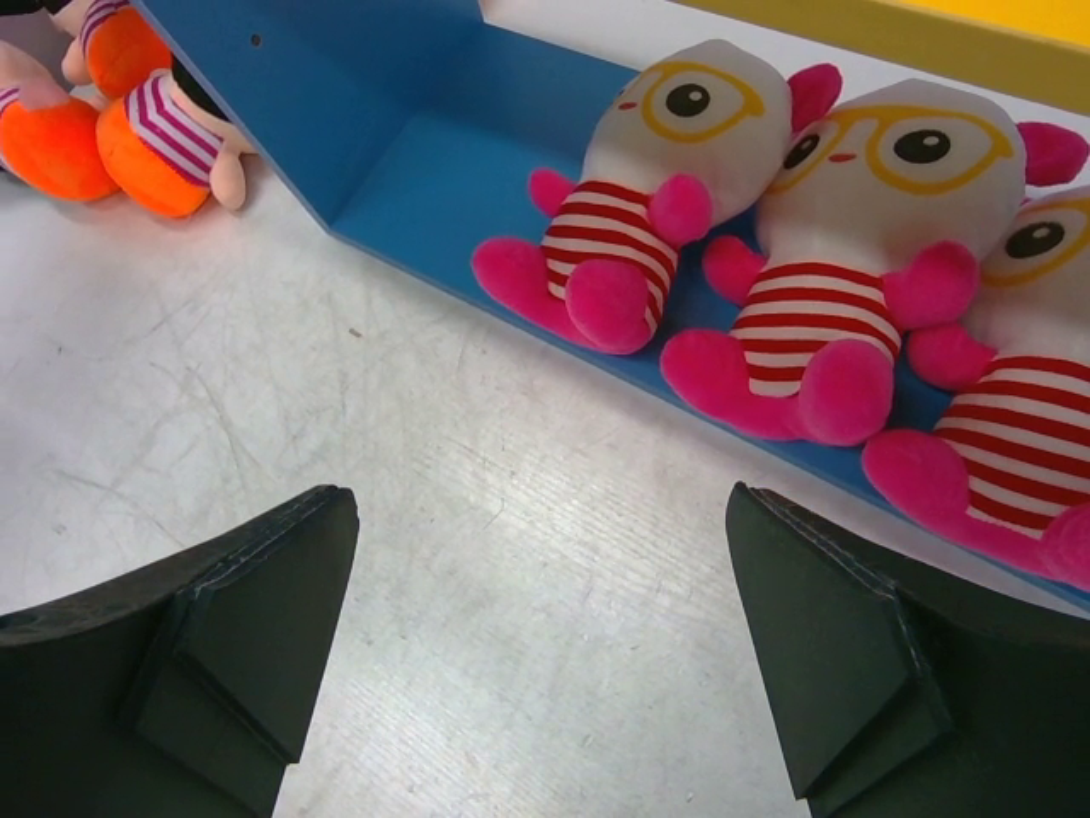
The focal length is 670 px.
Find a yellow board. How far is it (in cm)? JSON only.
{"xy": [1024, 50], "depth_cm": 11.1}
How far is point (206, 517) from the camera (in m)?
0.415
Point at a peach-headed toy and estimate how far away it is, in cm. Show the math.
Pixel: (690, 144)
Edges: (539, 325), (748, 54)
Size in pixels = √((748 - 539)² + (325 - 54)²) = 342 px
True size ≈ 17.2 cm
Depth = focal length × true size / size in pixels = 670 × 17.2 / 342 = 33.7 cm
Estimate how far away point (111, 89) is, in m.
0.498
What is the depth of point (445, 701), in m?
0.352
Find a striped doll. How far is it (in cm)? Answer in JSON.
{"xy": [891, 196], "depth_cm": 29.3}
